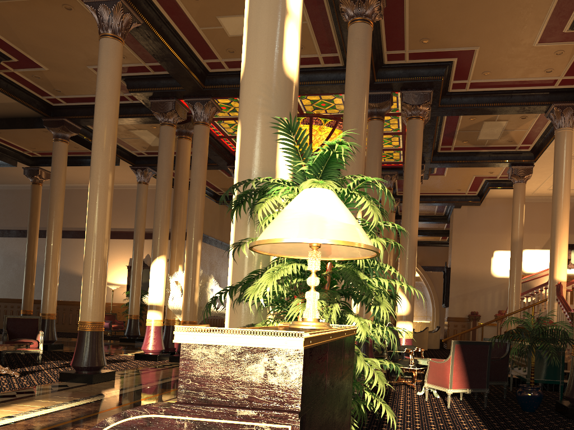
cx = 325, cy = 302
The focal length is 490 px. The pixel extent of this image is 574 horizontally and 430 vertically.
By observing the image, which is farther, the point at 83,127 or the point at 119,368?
the point at 83,127

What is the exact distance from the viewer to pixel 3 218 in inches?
841

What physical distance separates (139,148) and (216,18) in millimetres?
8112

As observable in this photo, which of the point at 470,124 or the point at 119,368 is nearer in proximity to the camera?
the point at 119,368

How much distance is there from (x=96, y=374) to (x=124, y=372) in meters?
1.46

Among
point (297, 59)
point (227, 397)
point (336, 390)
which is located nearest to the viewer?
point (227, 397)

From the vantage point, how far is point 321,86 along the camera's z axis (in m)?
10.1

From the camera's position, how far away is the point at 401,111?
1032 cm

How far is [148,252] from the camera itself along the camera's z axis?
2014cm

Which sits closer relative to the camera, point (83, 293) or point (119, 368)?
point (83, 293)

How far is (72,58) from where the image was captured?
996cm

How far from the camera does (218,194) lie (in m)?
20.9

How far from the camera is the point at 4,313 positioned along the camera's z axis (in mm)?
21132

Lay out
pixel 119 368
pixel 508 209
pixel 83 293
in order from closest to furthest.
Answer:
pixel 83 293, pixel 119 368, pixel 508 209

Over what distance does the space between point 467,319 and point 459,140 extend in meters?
8.68

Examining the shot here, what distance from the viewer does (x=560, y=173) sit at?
10.4 metres

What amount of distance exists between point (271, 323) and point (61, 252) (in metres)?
21.7

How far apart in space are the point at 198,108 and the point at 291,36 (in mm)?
8910

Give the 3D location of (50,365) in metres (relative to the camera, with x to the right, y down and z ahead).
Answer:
(-5.17, 1.21, 9.21)

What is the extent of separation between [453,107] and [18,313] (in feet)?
64.3

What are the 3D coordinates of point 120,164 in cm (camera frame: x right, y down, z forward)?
(-751, -497, 1767)

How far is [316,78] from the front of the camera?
10005 millimetres

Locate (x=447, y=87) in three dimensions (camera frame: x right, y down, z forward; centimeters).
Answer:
(255, -460, 1044)
